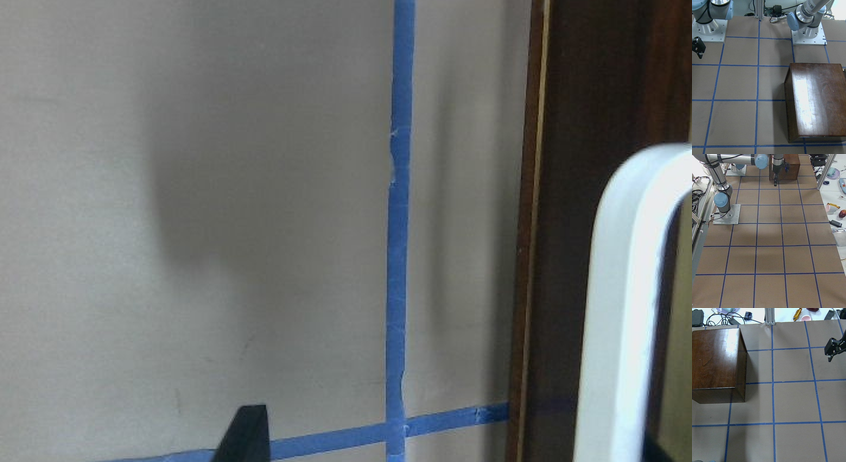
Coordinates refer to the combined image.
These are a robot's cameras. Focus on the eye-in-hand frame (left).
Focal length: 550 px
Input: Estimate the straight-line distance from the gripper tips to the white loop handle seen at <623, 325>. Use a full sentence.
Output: The distance from the fingertips to the white loop handle seen at <623, 325> is 0.061 m.
